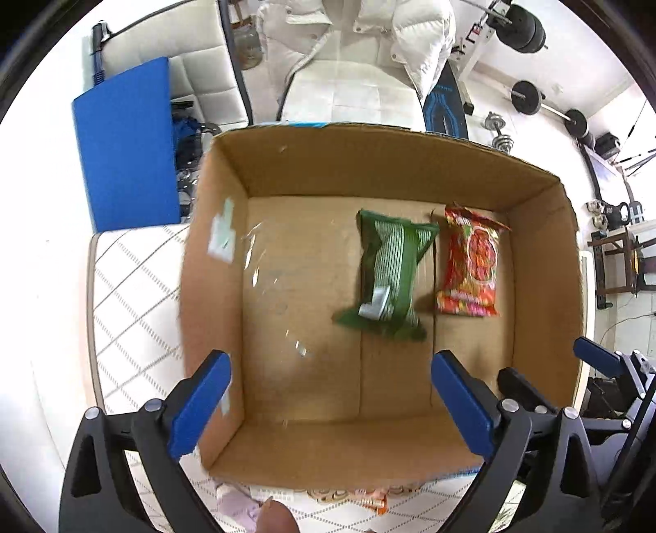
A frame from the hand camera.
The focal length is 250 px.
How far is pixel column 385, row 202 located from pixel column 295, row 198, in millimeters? The Euclidean distance from pixel column 385, row 202 to pixel column 295, row 198 measures 94 millimeters.
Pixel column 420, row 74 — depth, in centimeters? Looking through the camera, pixel column 420, row 74 is about 55.2 centimeters away.
